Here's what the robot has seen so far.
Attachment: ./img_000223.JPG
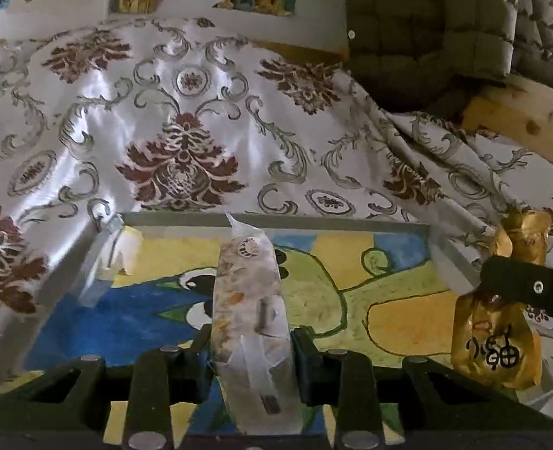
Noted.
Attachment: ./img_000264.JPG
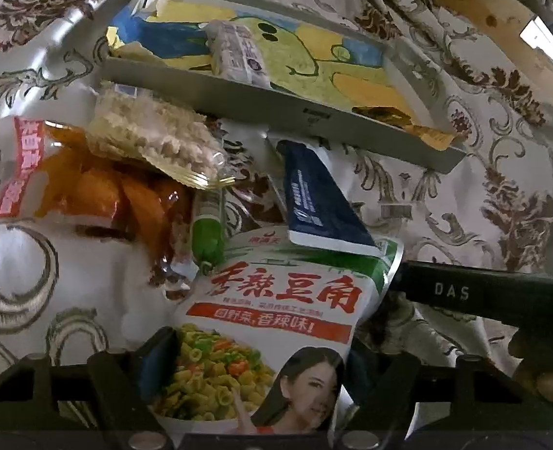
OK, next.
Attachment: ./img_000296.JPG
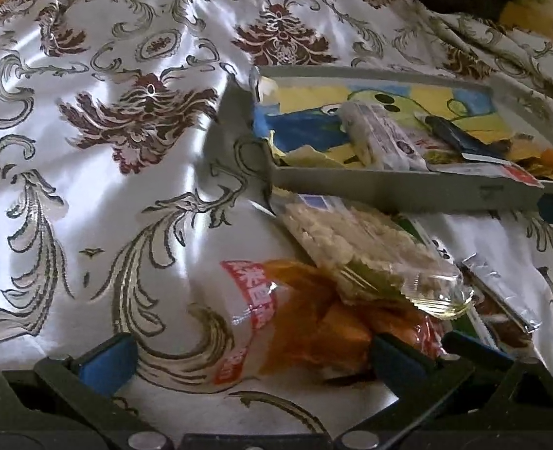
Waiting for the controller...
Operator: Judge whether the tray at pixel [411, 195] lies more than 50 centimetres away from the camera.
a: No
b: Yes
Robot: a
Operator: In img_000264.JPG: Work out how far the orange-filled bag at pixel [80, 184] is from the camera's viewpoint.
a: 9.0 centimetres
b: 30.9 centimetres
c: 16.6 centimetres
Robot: c
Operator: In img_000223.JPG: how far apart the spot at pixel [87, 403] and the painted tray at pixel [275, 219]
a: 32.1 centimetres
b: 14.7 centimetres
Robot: a
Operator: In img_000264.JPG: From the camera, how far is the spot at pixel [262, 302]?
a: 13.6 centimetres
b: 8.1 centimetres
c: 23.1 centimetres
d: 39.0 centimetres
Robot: a
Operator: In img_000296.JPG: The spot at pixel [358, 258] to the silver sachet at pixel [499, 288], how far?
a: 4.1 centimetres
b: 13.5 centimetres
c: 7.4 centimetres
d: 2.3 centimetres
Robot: b
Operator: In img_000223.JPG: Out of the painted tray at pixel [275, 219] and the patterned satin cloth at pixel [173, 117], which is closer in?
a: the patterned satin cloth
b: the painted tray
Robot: b
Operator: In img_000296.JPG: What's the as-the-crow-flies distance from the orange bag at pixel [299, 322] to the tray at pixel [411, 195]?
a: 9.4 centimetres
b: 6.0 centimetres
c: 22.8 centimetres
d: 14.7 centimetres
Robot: d
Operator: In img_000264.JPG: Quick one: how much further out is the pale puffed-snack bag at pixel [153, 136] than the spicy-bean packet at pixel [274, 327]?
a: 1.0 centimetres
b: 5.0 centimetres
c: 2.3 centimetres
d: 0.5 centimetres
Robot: b
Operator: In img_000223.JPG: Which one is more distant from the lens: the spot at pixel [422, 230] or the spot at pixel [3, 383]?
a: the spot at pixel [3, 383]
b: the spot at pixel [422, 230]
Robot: b
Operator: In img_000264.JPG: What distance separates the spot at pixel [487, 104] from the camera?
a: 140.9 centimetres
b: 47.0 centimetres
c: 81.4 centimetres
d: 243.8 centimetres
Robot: b
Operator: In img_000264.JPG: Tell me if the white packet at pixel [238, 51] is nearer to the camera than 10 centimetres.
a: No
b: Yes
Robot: a
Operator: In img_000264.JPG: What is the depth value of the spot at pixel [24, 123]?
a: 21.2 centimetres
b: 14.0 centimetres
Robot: b
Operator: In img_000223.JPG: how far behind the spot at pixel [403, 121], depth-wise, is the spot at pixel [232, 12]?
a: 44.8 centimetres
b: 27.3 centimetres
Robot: b
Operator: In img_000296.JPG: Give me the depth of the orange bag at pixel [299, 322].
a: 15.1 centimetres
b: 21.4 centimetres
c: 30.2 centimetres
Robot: a
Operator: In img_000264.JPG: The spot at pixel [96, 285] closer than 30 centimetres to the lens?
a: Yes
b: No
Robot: a
